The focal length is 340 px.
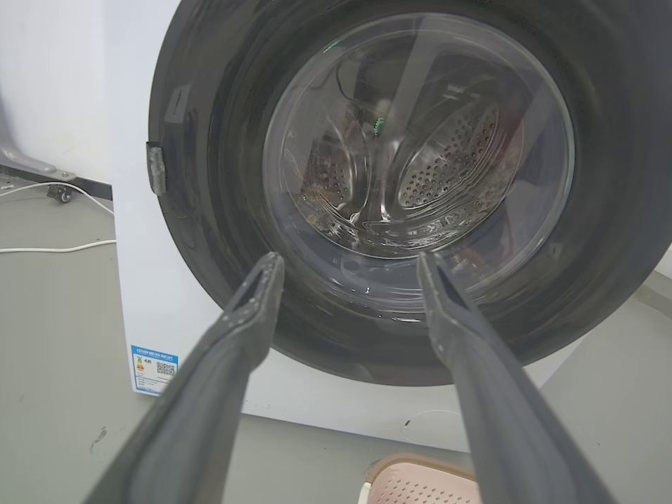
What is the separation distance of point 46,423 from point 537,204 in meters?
0.798

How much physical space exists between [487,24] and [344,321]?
0.333 metres

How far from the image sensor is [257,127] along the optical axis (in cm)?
32.4

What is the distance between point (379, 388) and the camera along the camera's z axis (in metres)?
0.538

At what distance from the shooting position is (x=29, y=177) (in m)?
1.109

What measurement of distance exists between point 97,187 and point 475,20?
1231 millimetres

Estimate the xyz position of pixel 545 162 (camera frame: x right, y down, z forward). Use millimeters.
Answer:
(207, -89, 319)

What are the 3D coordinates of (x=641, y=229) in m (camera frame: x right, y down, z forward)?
(0.288, -0.021, 0.294)

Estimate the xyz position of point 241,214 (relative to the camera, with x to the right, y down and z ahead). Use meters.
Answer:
(-0.098, -0.040, 0.366)

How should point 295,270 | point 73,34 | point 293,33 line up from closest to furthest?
point 293,33
point 295,270
point 73,34

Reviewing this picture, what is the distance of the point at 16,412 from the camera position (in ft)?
1.889

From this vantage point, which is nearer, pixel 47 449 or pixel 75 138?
pixel 47 449

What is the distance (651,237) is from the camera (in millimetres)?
294

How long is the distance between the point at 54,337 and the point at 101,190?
0.585 m

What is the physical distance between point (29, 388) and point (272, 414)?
430mm

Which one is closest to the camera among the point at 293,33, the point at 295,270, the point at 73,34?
the point at 293,33

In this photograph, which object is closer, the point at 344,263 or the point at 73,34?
the point at 344,263

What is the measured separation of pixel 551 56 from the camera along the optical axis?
251mm

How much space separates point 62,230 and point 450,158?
1.071 m

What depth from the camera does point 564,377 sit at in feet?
2.840

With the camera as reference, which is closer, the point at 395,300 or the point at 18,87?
the point at 395,300

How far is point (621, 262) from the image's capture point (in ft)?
1.026

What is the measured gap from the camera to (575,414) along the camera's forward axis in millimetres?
779
